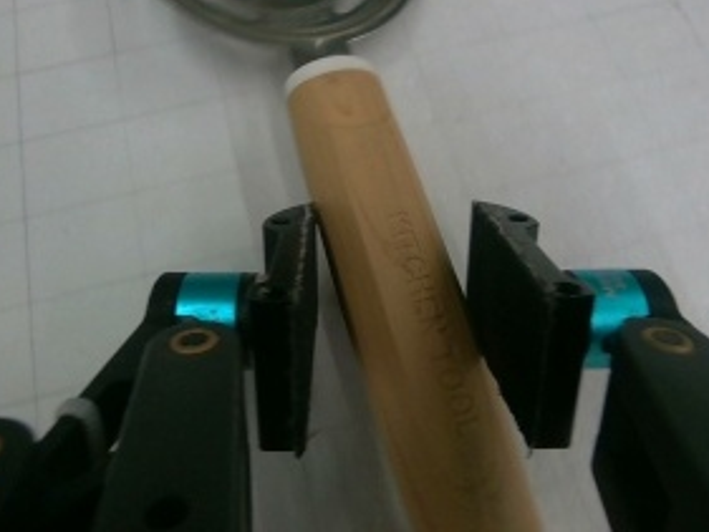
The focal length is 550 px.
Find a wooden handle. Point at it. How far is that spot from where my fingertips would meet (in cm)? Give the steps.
Where the fingertips would meet: at (380, 261), depth ≈ 11.2 cm
Wooden handle: at (432, 392), depth ≈ 7.8 cm
Forward = object depth - fingertip depth = 7.8 - 11.2 = -3.4 cm
Right of the fingertips ≈ 0.5 cm
Down from the fingertips ≈ 1.7 cm
Total distance = sqrt(forward^2 + right^2 + down^2) = sqrt((-3.4)^2 + 0.5^2 + 1.7^2) = 3.8 cm
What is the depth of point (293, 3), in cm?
13.0
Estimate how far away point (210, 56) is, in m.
0.135
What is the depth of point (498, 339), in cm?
7.9
